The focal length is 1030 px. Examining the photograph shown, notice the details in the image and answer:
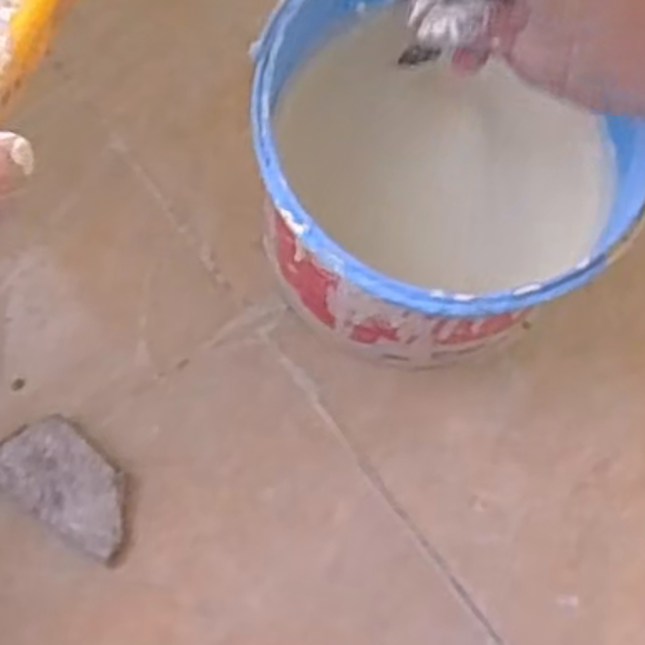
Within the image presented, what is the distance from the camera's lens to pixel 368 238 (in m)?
0.561

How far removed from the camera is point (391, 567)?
0.585 metres

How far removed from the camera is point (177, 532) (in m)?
0.590

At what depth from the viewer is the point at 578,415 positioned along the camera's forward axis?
2.011 feet

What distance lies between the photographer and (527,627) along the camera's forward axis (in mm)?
582

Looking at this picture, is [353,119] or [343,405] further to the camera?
[343,405]

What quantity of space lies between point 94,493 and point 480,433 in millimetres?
223

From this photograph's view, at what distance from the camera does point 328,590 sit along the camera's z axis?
23.01 inches

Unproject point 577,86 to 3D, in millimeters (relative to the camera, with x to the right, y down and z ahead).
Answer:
(92, -86, 372)

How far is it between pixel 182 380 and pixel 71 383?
0.216ft

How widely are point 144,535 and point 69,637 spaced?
0.068 metres

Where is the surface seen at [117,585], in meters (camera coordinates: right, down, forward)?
(-0.116, 0.148, 0.584)

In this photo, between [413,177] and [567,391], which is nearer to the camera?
[413,177]

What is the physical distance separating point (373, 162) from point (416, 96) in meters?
0.042

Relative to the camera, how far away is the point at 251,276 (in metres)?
0.618

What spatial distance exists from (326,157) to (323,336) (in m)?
0.112

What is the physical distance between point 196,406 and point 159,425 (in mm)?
24

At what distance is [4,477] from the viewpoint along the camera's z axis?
574mm

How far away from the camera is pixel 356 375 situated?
23.94 inches

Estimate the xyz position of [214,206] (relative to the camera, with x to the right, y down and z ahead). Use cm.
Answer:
(-6.6, -7.1, 62.6)

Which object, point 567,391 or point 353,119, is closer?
point 353,119
